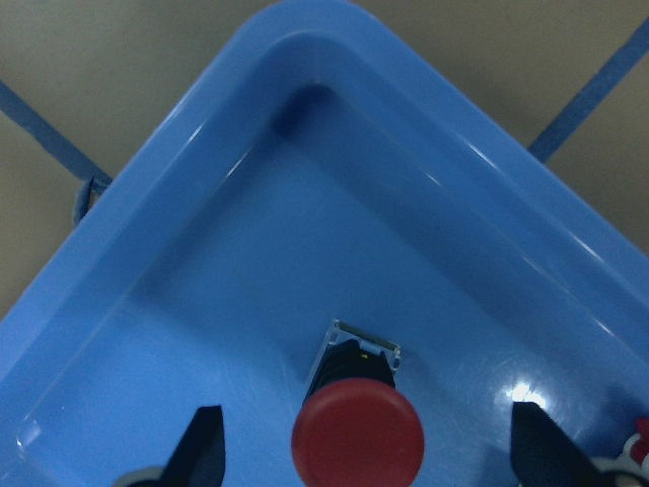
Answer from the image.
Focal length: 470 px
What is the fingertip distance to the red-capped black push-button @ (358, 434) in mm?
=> 22
